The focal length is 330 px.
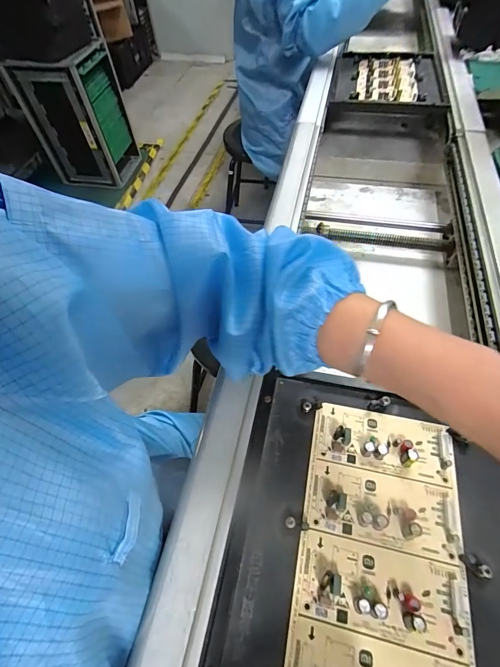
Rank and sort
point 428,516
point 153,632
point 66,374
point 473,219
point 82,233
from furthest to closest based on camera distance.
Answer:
point 473,219 → point 428,516 → point 153,632 → point 82,233 → point 66,374

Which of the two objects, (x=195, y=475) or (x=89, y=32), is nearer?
(x=195, y=475)

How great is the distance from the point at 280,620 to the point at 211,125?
2.53m

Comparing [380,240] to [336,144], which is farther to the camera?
[336,144]

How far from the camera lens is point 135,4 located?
2016 mm

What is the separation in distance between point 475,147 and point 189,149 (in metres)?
2.03

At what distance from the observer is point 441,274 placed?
0.56m

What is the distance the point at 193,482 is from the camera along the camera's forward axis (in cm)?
29.4

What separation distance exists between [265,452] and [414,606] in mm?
152

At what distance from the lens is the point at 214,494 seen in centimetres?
28.9

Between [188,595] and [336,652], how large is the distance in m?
0.11

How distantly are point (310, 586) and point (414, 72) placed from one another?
0.98 m

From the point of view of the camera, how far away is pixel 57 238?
185 millimetres

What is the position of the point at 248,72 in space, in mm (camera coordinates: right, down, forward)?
(-4, -770, 982)

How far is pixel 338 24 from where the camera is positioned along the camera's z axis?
0.78 m

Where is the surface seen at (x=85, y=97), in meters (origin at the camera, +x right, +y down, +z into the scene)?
(-0.663, -0.950, 1.338)

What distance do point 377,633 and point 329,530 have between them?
6.9 cm

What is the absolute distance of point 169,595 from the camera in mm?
249

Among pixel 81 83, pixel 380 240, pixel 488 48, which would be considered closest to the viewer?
pixel 380 240

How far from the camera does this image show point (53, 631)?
6.08 inches

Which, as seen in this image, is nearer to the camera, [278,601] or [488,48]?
[278,601]

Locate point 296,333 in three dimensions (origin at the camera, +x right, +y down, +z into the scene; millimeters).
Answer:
(35, 0, 248)

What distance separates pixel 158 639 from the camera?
9.34 inches
